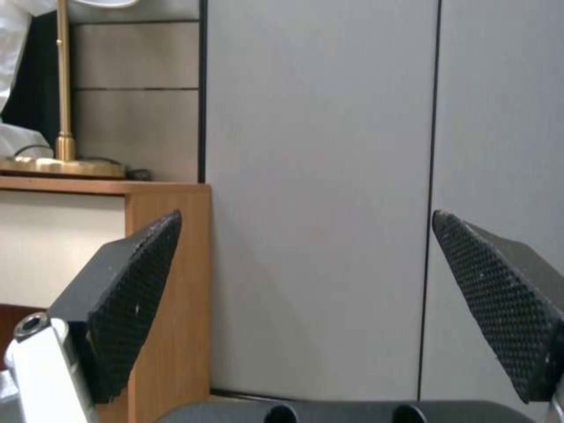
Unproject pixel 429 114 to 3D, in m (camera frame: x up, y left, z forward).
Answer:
(0.149, -0.303, 0.587)

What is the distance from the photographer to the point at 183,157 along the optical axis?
0.717 m

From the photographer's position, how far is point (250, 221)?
695 mm

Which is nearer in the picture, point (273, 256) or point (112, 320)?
point (112, 320)

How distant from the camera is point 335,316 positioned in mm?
672

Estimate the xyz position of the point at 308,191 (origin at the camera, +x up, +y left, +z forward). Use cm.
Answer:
(3.3, -5.8, 65.8)

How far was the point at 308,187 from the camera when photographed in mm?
657

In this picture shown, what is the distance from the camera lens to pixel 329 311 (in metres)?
0.674

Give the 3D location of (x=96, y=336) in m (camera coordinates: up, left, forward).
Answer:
(-0.024, 0.047, 0.072)

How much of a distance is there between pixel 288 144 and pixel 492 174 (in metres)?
0.424

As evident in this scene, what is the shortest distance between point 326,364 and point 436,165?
0.421 metres

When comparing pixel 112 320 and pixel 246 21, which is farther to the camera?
pixel 246 21

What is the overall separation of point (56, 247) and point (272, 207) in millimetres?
410

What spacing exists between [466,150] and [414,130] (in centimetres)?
10.5

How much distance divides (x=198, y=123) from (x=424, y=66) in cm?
51.5

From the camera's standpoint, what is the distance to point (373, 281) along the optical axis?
25.39 inches

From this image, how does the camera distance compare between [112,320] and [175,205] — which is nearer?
[112,320]

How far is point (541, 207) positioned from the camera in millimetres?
557

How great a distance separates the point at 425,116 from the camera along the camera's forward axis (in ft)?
1.932

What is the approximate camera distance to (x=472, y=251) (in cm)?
9.6

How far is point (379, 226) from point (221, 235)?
0.377 metres
